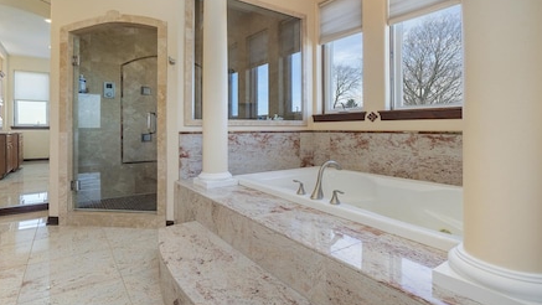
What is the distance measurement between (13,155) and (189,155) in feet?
14.6

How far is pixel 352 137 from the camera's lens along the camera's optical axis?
287cm

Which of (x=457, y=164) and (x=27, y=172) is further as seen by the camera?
(x=27, y=172)

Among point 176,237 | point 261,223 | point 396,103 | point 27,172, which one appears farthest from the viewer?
point 27,172

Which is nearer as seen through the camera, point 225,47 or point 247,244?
point 247,244

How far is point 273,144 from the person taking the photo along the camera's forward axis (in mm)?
2999

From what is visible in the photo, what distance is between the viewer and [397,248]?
1152mm

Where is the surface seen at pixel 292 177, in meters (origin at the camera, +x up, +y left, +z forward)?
(-0.21, -0.17, 2.60)

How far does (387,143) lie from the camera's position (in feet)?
8.52

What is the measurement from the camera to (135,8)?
7.72 ft

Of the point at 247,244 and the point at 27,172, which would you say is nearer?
the point at 247,244

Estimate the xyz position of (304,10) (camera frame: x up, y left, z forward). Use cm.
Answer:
(170, -38, 318)

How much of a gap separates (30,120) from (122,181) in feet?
17.1

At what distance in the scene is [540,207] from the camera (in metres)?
0.80

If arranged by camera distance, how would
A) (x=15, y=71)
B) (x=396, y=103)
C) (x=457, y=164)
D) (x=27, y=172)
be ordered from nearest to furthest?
(x=457, y=164), (x=396, y=103), (x=27, y=172), (x=15, y=71)

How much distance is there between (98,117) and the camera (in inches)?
116

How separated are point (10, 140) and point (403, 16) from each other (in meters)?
6.13

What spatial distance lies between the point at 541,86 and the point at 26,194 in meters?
4.71

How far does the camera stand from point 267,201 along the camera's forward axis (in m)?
1.80

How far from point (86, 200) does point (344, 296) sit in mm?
2702

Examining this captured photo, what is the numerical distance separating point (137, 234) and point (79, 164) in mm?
1024

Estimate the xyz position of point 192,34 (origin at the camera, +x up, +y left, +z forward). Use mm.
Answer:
(1104, 733, 2431)

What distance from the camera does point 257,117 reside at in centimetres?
302
